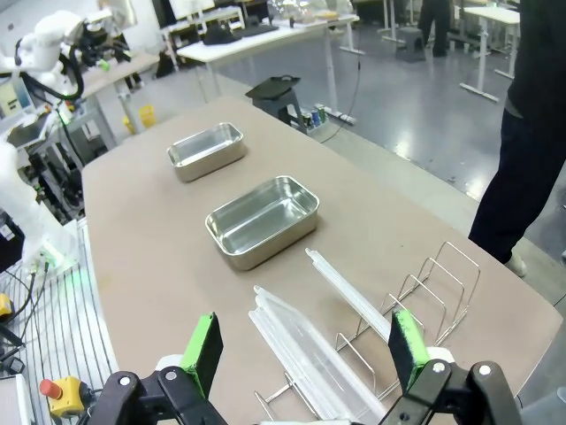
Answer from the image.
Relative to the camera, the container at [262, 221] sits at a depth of sixty-one centimetres.
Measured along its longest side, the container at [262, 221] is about nineteen centimetres.
